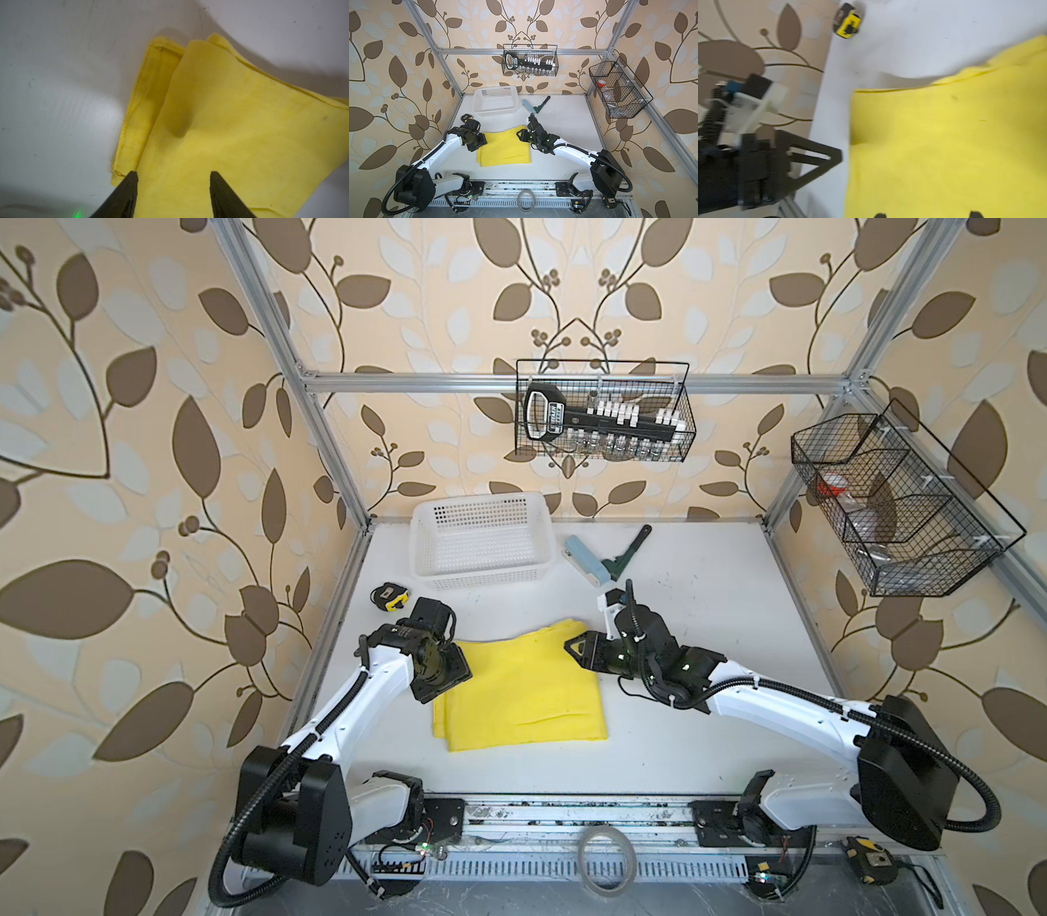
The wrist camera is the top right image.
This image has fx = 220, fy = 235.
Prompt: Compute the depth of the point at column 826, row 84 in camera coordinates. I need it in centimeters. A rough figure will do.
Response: about 60 centimeters

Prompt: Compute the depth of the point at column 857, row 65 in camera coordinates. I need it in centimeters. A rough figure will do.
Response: about 48 centimeters

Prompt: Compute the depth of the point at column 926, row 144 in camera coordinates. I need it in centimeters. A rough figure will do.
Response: about 27 centimeters

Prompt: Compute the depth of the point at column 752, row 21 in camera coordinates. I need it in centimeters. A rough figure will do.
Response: about 62 centimeters

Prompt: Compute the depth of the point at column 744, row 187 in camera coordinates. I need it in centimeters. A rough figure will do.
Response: about 26 centimeters

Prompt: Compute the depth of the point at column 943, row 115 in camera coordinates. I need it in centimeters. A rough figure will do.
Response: about 25 centimeters

